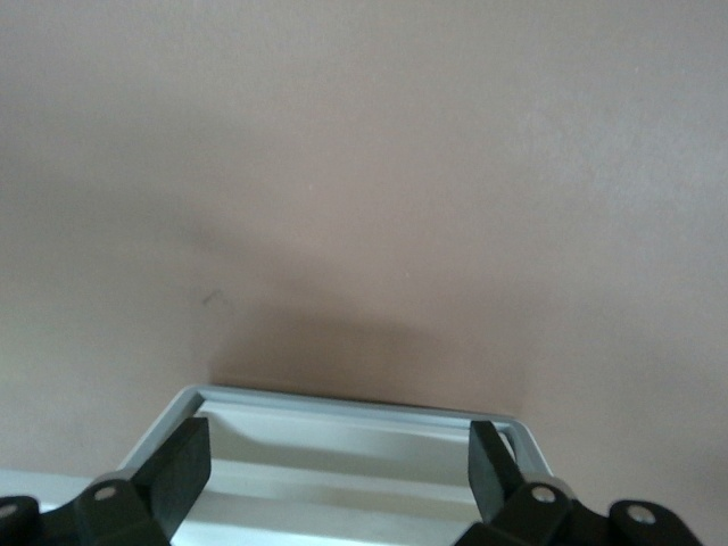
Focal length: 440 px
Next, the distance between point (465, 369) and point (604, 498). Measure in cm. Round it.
Approx. 18 cm.
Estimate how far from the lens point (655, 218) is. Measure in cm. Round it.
Approx. 31 cm.
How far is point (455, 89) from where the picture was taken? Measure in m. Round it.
Approx. 0.29 m.
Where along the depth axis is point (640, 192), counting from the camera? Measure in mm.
Approx. 306 mm.
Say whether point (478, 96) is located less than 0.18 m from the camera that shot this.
No.
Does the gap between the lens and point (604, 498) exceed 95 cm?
No.
